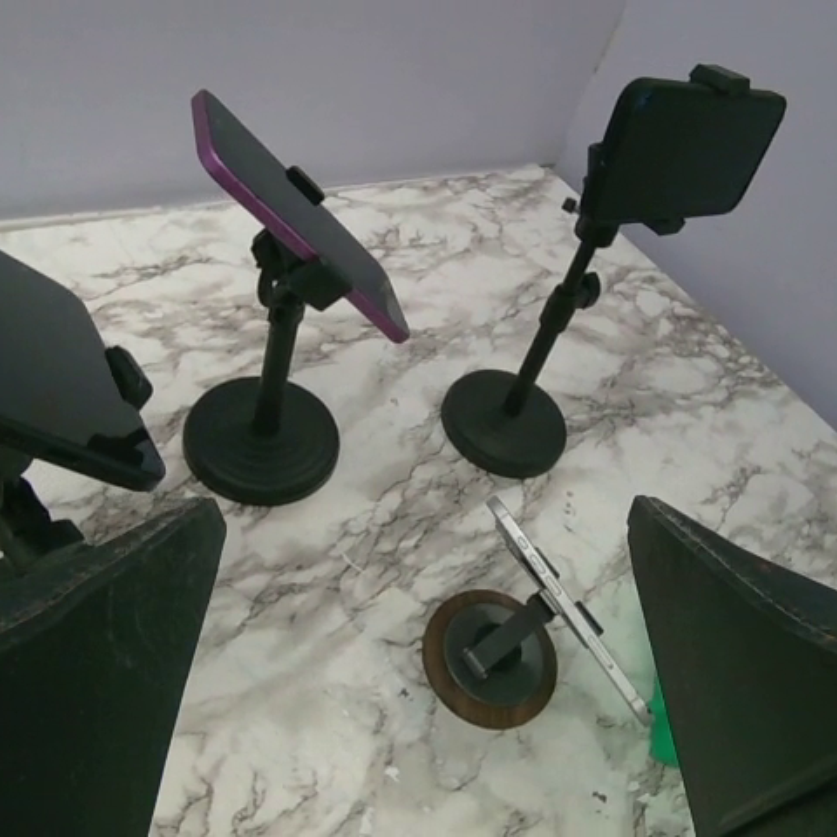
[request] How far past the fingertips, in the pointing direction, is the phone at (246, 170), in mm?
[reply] 195
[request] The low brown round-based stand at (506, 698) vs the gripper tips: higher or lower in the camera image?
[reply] lower
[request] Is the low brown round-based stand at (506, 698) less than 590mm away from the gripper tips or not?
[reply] yes
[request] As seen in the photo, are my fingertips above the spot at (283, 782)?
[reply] yes
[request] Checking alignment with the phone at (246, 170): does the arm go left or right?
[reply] left
